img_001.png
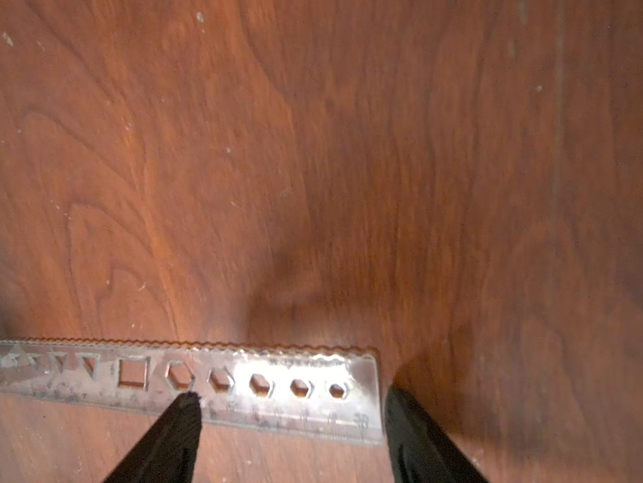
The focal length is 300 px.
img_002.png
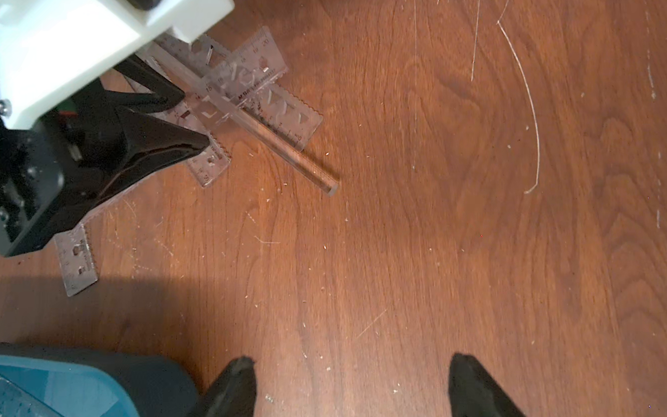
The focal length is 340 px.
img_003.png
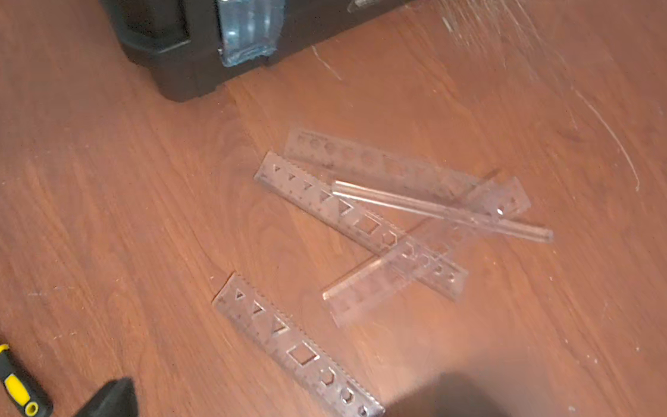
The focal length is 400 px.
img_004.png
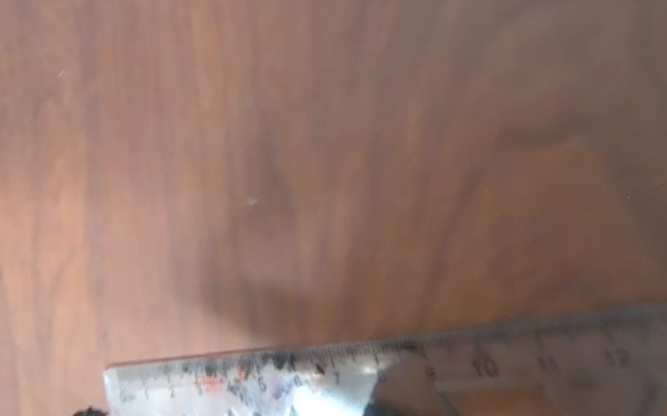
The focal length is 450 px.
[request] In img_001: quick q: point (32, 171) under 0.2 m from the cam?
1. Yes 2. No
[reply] 1
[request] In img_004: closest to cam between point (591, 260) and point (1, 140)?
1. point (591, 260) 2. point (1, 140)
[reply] 1
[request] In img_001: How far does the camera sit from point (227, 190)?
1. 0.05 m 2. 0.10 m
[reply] 2
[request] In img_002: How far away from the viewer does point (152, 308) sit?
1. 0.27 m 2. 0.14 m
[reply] 1
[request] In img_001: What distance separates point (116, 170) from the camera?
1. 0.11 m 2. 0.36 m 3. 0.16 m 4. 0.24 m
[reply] 1
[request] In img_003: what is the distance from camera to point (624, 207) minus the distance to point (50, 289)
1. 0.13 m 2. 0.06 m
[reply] 1
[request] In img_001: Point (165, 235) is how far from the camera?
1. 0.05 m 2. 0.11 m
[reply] 2
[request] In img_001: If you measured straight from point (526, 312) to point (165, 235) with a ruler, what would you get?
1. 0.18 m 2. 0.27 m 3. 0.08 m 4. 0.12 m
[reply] 4
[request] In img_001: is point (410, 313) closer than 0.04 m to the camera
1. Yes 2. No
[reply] 2
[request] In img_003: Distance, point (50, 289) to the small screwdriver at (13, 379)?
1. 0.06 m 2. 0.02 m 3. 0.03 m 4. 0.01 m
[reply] 1
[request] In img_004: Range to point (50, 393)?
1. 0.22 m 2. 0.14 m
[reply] 2
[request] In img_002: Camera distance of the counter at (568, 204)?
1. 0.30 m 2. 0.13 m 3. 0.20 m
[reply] 3
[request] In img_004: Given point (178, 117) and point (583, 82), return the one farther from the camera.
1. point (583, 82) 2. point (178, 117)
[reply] 2
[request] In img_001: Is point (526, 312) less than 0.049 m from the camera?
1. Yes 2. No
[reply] 2
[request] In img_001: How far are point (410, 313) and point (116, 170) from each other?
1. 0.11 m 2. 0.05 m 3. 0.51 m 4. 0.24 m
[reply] 1
